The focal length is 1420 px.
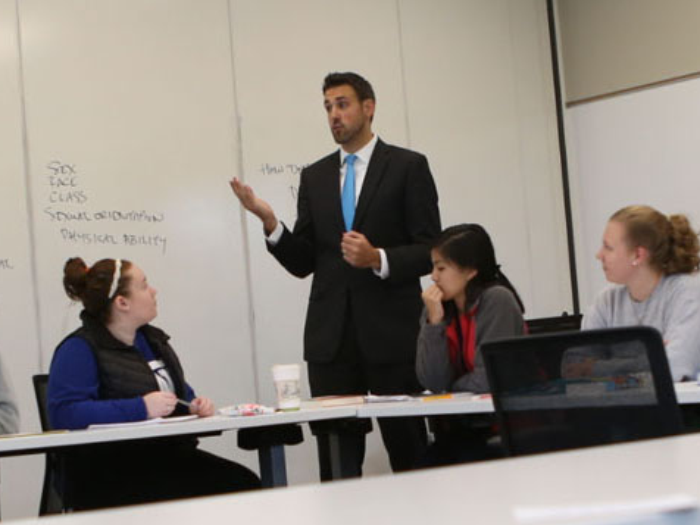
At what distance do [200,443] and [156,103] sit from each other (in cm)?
152

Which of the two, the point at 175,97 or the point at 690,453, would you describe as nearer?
the point at 690,453

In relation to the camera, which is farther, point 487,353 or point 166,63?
point 166,63

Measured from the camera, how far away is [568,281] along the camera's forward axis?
7774 millimetres

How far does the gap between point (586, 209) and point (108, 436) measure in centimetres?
455

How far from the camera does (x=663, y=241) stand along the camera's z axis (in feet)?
13.8

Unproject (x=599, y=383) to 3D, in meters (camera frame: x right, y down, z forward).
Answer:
(0.42, 0.20, 2.44)

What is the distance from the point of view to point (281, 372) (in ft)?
14.5

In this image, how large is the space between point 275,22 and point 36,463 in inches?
92.6

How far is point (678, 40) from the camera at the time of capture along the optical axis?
24.0 ft

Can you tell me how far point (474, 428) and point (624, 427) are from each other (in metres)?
2.17

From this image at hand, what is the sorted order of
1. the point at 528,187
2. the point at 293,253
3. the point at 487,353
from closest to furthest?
the point at 487,353, the point at 293,253, the point at 528,187

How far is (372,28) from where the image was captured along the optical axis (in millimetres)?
7063

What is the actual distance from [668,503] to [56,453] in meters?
3.28

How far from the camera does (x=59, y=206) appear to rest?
232 inches

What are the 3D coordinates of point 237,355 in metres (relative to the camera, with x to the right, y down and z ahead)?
(-0.51, 0.42, 6.41)

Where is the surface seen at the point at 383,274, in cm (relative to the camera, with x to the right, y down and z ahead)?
(12, 4, 518)

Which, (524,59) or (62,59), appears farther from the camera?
(524,59)

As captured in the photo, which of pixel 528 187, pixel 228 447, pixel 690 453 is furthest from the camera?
pixel 528 187

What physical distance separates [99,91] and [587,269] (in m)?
3.04

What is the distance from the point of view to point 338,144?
6.13 metres

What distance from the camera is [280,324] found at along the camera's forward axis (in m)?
6.57

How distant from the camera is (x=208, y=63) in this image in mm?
6433
